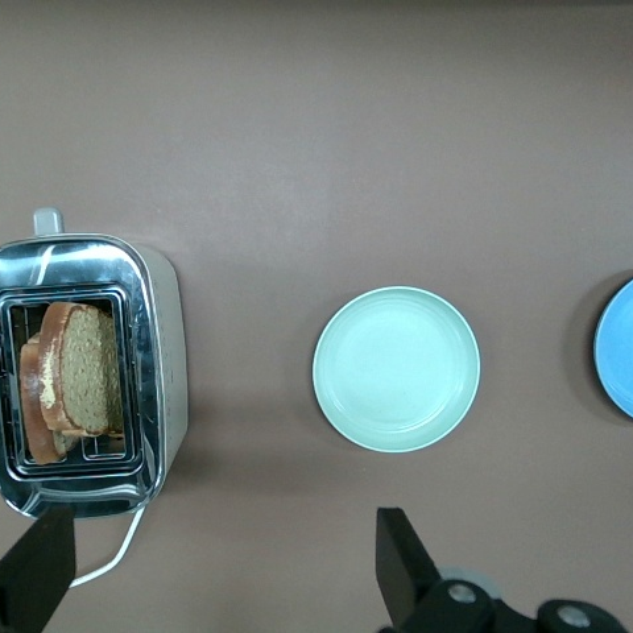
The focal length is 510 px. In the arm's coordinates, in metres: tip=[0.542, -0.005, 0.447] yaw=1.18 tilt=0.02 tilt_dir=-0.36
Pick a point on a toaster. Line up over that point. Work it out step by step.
Toaster: pixel (112, 474)
Spot straight below the gripper: (250, 332)
Gap right in the image ≈ -0.119 m
Gap up in the image ≈ -0.098 m
Image right, in the arm's axes = (cos(yaw), sin(yaw)) = (cos(1.18), sin(1.18)) = (0.381, 0.925)
Image up, in the arm's axes = (-sin(yaw), cos(yaw)) = (-0.925, 0.381)
Move = gap right × image right + gap up × image up = -0.119 × (0.381, 0.925) + (-0.098) × (-0.925, 0.381) = (0.045, -0.147) m
Target = tip + move = (0.542, -0.005) + (0.045, -0.147) = (0.587, -0.152) m
Distance to move = √(0.045² + (-0.147)²) = 0.154 m
Lined up before moving (within 0.02 m)? 0.154 ≥ 0.02, so no
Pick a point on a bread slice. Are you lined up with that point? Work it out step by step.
Bread slice: pixel (77, 361)
Spot straight below the gripper: (250, 332)
Gap right in the image ≈ -0.135 m
Gap up in the image ≈ 0.006 m, ignoring height (the point only appears below the landing spot because of the viewpoint)
Image right, in the arm's axes = (cos(yaw), sin(yaw)) = (cos(1.18), sin(1.18)) = (0.381, 0.925)
Image up, in the arm's axes = (-sin(yaw), cos(yaw)) = (-0.925, 0.381)
Move = gap right × image right + gap up × image up = -0.135 × (0.381, 0.925) + 0.006 × (-0.925, 0.381) = (-0.057, -0.123) m
Target = tip + move = (0.542, -0.005) + (-0.057, -0.123) = (0.485, -0.128) m
Distance to move = √((-0.057)² + (-0.123)²) = 0.136 m
Lined up (within 0.02 m)? 0.136 ≥ 0.02, so no
